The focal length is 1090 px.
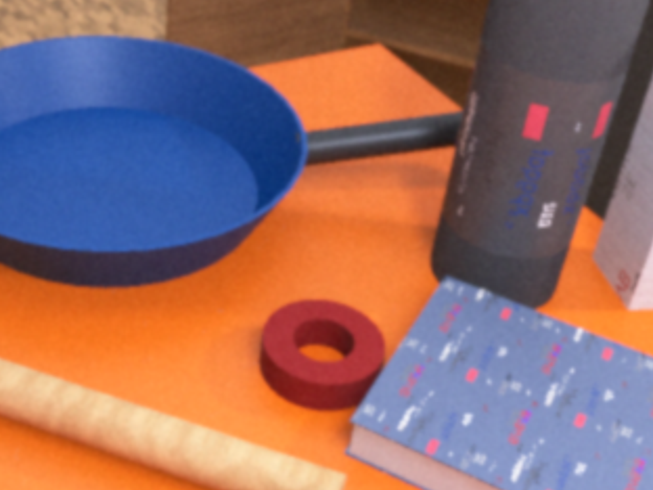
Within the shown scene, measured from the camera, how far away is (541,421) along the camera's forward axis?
533 millimetres

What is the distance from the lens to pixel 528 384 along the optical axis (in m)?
0.55

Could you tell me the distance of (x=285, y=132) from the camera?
0.69 metres

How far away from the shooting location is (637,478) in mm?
513

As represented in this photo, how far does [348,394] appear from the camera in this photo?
0.55 meters

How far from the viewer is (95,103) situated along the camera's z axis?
74.4cm

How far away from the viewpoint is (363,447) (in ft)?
1.72

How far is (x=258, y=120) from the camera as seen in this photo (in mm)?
714

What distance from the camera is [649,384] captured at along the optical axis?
0.56 m
